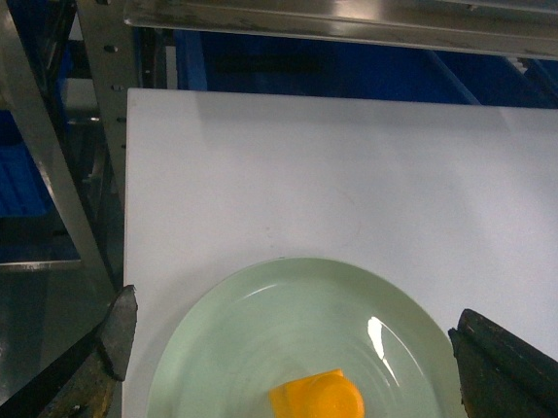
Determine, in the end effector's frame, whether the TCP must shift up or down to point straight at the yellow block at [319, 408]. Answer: down
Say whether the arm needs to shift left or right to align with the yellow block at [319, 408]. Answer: right
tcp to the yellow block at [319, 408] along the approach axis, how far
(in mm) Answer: 29
